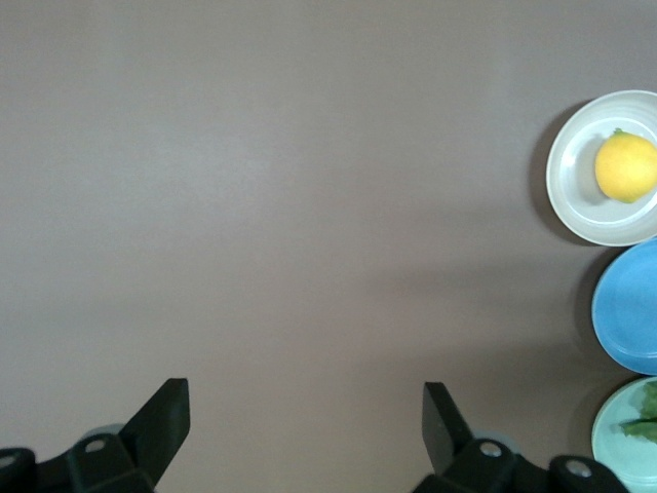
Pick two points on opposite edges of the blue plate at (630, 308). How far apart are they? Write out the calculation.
Actual size: about 16.5 cm
Edge pixels: (624, 252), (624, 367)
Size in pixels = 367 - 252 = 115 px
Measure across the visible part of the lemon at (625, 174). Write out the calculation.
Actual size: about 8.6 cm
Edge pixels: (625, 133), (625, 202)
Size in pixels = 202 - 133 = 69 px
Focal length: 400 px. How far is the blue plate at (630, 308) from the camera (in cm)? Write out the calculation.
Distance = focal length * actual size / size in pixels = 400 * 16.5 / 115 = 57.4 cm
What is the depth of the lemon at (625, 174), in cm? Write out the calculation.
Distance = focal length * actual size / size in pixels = 400 * 8.6 / 69 = 49.9 cm
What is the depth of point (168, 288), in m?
0.571
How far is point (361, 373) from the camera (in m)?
0.584
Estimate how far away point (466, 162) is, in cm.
53.6
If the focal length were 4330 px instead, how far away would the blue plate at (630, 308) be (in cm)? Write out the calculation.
Distance = focal length * actual size / size in pixels = 4330 * 16.5 / 115 = 621.3 cm
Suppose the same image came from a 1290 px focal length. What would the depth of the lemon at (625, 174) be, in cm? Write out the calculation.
Distance = focal length * actual size / size in pixels = 1290 * 8.6 / 69 = 160.8 cm
